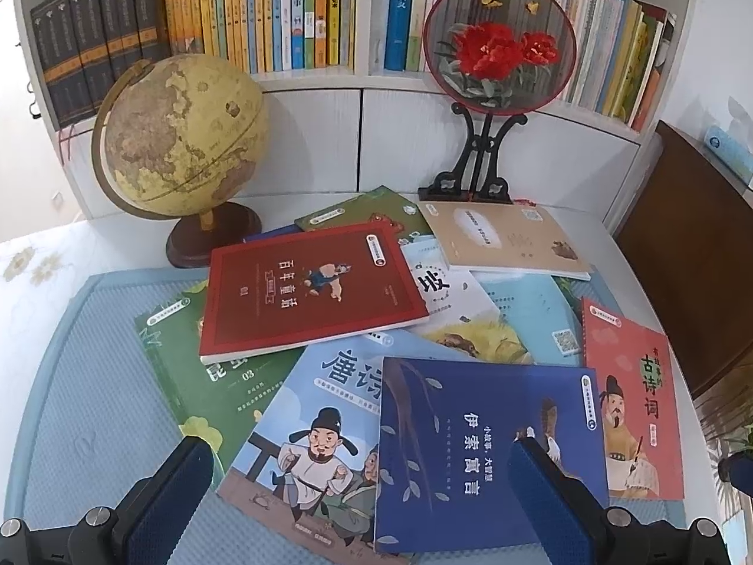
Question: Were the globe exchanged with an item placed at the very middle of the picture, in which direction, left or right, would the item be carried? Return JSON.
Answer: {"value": "left"}

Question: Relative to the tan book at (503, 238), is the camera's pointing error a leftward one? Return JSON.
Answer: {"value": "yes"}

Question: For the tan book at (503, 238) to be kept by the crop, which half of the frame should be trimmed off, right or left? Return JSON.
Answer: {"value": "left"}

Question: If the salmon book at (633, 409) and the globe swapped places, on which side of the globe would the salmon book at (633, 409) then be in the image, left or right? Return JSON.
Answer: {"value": "left"}

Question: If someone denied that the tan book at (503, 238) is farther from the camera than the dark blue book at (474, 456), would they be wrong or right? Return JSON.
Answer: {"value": "wrong"}

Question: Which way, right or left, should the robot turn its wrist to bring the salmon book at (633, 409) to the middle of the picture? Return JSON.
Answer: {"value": "right"}

